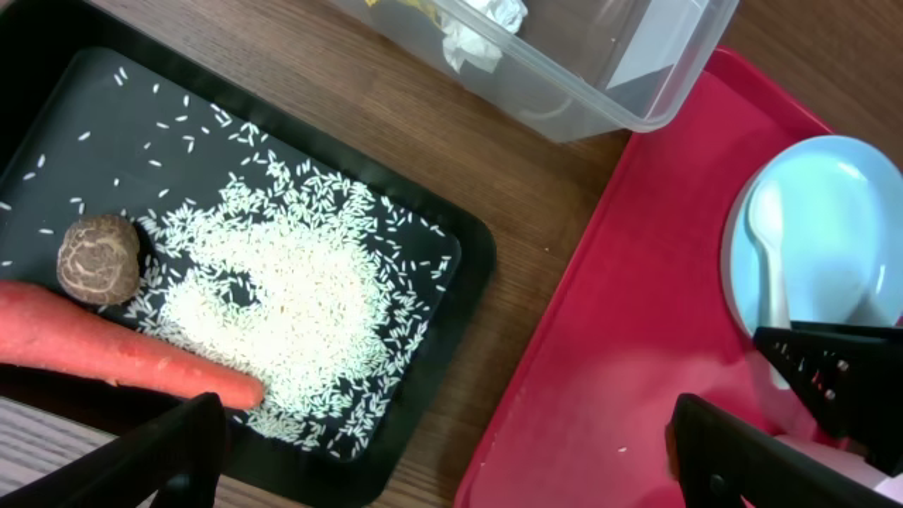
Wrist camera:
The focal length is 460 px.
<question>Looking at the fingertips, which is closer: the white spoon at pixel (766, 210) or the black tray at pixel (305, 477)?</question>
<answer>black tray</answer>
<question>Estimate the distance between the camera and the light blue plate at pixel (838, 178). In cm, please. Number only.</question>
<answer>37.8</answer>
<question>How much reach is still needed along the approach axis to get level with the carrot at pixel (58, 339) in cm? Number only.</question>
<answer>11.2</answer>
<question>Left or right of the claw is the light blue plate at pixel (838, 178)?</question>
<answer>right</answer>
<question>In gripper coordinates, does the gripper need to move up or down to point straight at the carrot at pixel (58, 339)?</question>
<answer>down</answer>
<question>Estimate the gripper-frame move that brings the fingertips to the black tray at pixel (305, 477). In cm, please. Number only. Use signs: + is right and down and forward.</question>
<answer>(-9.0, 17.4, 12.0)</answer>
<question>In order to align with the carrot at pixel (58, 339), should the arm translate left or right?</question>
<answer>left</answer>
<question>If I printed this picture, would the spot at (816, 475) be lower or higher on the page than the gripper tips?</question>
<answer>lower</answer>
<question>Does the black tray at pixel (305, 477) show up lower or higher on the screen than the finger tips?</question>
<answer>lower</answer>
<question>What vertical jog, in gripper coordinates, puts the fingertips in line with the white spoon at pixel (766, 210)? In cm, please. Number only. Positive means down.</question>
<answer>5.4</answer>
